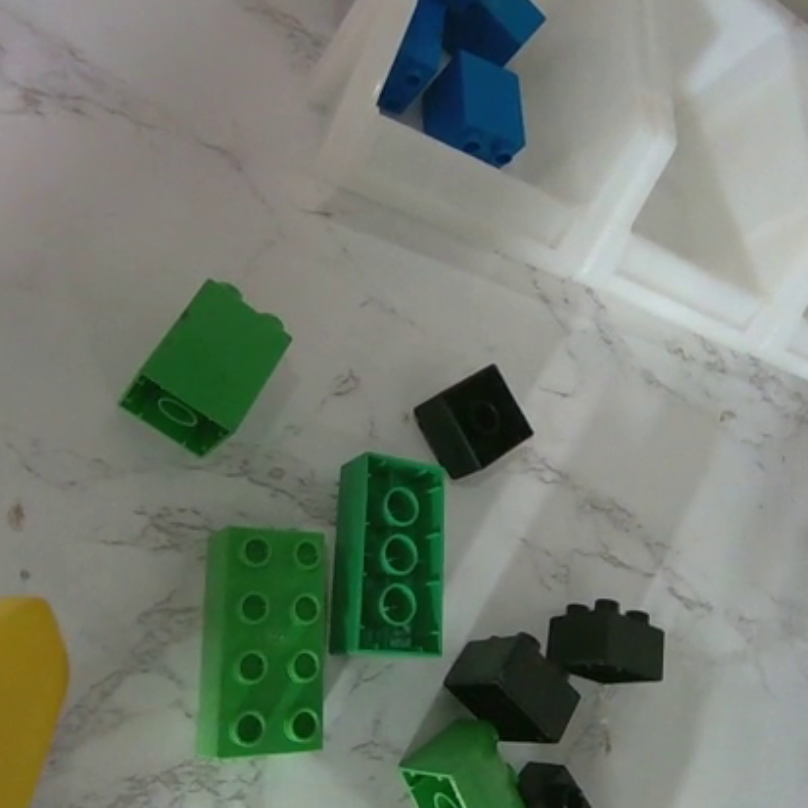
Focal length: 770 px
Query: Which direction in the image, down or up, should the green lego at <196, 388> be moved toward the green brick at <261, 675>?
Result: down
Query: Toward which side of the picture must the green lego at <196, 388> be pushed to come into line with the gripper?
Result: right
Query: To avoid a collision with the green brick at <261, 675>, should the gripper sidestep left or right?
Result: right
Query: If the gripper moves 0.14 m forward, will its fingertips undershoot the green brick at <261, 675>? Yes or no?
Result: No
